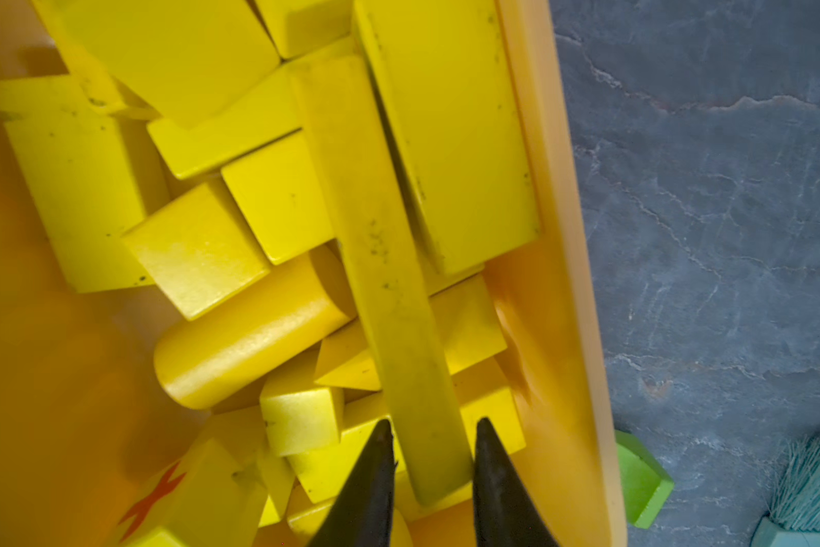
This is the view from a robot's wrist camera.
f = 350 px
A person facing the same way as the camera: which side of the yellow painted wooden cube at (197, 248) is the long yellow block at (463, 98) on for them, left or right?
Right

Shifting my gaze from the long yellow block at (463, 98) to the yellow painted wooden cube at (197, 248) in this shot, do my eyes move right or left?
Left

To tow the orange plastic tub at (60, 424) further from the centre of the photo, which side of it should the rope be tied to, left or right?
Left

